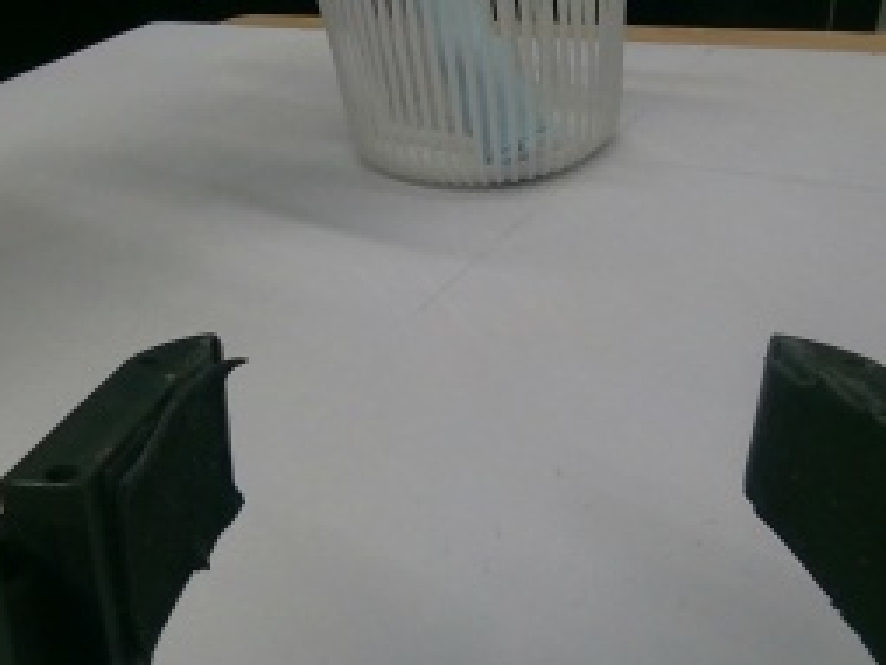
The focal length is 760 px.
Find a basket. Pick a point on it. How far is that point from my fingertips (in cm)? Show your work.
Where the fingertips would meet: pixel (489, 408), depth: about 11.2 cm
Basket: pixel (474, 26), depth: about 28.1 cm
Forward = object depth - fingertip depth = 28.1 - 11.2 = 16.9 cm
Right of the fingertips: about 0.8 cm
Down from the fingertips: about -13.2 cm
Straight-line distance = sqrt(forward^2 + right^2 + down^2) = sqrt(16.9^2 + 0.8^2 + (-13.2)^2) = 21.5 cm
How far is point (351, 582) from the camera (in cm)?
17.2
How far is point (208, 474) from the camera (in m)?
0.09
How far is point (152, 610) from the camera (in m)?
0.07
